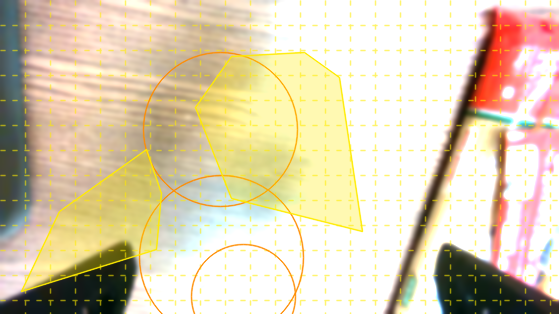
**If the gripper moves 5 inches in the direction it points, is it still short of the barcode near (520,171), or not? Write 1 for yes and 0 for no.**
0

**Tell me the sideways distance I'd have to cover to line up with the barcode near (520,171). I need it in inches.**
5.9 inches to the right

